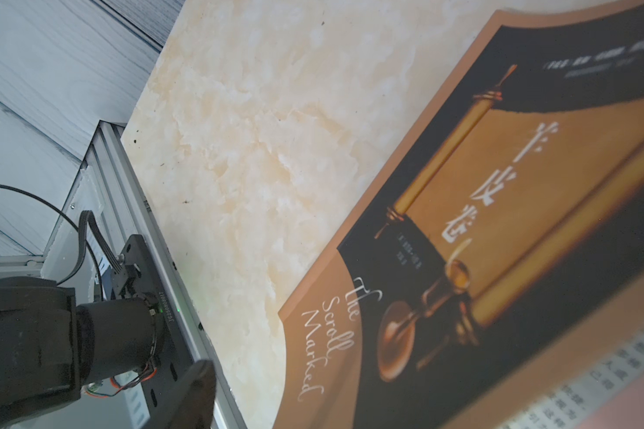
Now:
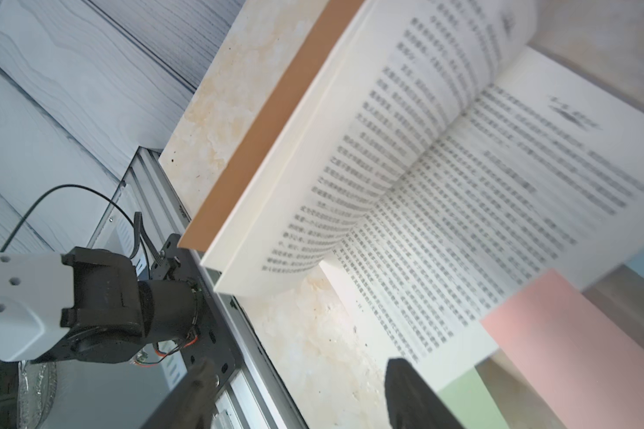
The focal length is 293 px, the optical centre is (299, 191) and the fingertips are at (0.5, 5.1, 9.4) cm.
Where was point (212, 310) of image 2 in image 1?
[174, 338]
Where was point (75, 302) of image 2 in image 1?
out of view
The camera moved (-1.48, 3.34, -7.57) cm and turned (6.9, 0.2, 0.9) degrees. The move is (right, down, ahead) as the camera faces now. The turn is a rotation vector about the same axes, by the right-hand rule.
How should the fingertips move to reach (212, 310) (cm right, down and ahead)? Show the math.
In image 1: (174, 338)
Lens distortion: small
Without the rotation = (174, 338) rotated by (-6.9, -0.2, -0.9) degrees = (166, 388)
Parallax in y = 388 - 310 = 78 px
Pixels from centre = 388 - 191 = 197 px
Depth = (focal length * move down - pixels from centre * move ahead) / parallax = (293 * 3.34 - 197 * (-7.57)) / 78 = (978.62 - (-1491.29)) / 78 = 2469.91 / 78 = 31.7 cm
Right of the camera ≈ -9.4 cm
Down from the camera ≈ 12.0 cm
From the fingertips = (right, down, depth) - fingertips = (-9.4, 12.0, 31.7) - (0.5, 5.1, 9.4) = (-9.9, 6.9, 22.3) cm
Between the fingers? no
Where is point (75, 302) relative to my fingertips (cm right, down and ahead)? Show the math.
In image 1: out of view, so can't triangulate
Estimated depth ≈ 22.0 cm
Right of the camera ≈ -16.9 cm
Down from the camera ≈ 7.7 cm
From the fingertips = (right, down, depth) - fingertips = (-16.9, 7.7, 22.0) - (0.5, 5.1, 9.4) = (-17.4, 2.6, 12.6) cm
Between the fingers? no
